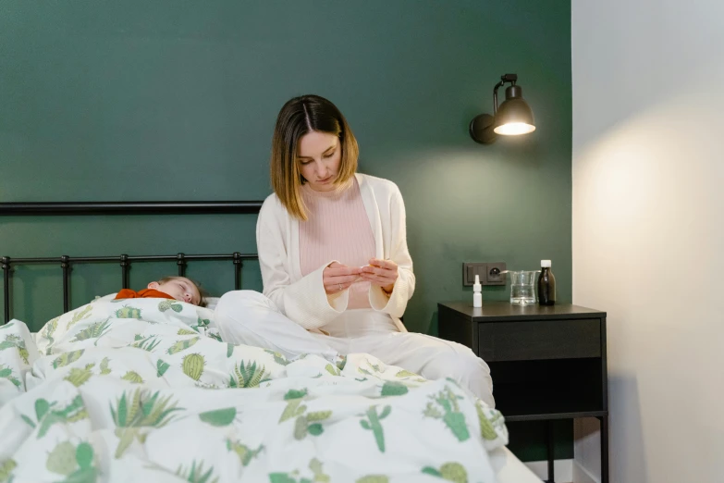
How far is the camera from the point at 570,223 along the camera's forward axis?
6.93ft

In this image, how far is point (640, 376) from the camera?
1682mm

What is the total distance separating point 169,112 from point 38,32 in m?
0.51

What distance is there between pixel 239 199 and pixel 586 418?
4.94ft

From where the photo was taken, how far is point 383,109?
6.64 ft

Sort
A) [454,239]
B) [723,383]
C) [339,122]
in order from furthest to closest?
1. [454,239]
2. [339,122]
3. [723,383]

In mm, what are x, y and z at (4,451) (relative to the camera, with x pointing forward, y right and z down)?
(621, -410, 240)

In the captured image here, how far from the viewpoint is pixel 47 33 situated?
188 cm

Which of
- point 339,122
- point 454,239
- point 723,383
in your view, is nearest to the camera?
point 723,383

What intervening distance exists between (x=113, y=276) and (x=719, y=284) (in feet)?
6.04

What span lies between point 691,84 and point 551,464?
4.61ft

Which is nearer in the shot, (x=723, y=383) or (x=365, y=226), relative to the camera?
(x=723, y=383)

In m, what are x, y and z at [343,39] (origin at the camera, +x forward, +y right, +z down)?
(2.01, -0.07, -0.75)

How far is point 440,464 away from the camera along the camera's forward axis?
2.03 feet

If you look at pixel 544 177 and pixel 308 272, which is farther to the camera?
pixel 544 177

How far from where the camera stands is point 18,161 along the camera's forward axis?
1856 millimetres

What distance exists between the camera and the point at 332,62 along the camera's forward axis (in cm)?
200

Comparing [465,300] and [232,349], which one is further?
[465,300]

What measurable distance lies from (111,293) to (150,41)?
0.90 metres

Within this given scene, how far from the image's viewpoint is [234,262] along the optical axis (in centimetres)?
193

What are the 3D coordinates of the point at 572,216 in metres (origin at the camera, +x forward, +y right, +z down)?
(2.11, 0.82, -0.10)

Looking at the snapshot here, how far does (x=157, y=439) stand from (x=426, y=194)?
1.53 m

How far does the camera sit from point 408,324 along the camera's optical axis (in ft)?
6.66
